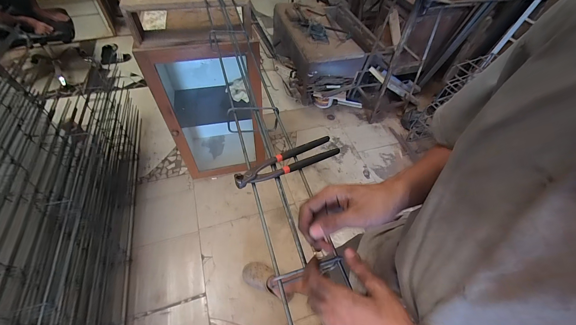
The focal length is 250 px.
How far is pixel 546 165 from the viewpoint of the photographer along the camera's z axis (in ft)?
0.635

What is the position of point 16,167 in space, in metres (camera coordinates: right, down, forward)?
(-1.001, 0.017, 0.919)

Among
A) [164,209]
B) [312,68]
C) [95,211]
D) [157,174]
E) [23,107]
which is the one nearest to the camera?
[23,107]

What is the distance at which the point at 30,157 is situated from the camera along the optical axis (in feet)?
3.849

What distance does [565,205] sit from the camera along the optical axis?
0.570 feet

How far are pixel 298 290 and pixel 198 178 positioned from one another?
0.972 meters

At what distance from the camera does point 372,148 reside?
1.982m

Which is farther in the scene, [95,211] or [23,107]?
[95,211]

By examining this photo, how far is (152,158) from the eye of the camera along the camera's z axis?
1801mm

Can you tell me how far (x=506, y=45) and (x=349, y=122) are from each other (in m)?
1.226

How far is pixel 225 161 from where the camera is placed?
186.8 cm

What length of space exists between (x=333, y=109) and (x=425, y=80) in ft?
3.219

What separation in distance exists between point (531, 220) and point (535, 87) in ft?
0.387

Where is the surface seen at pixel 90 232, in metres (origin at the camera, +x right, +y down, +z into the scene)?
(-0.927, 0.326, 1.166)

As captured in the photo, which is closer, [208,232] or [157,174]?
[208,232]

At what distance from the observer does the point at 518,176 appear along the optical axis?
0.212 metres

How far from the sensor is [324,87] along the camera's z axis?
204.9 centimetres

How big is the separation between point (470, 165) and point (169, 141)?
2067 mm

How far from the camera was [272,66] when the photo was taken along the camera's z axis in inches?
99.87

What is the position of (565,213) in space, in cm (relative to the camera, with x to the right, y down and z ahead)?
(19.3, 3.5, 17.3)

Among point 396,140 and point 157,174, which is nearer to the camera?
point 157,174

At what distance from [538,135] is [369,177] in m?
1.626

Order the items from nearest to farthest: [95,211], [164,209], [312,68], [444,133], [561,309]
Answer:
[561,309], [444,133], [95,211], [164,209], [312,68]
